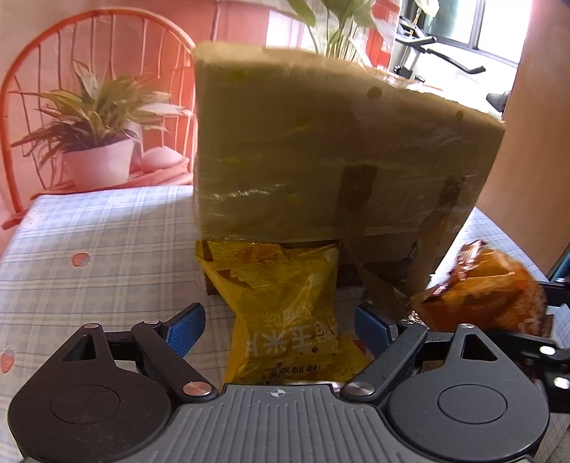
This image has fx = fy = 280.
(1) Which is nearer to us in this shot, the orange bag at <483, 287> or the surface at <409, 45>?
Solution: the orange bag at <483, 287>
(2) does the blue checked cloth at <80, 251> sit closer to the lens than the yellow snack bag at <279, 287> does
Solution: no
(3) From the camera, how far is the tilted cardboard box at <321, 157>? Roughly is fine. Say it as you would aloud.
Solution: eighteen centimetres
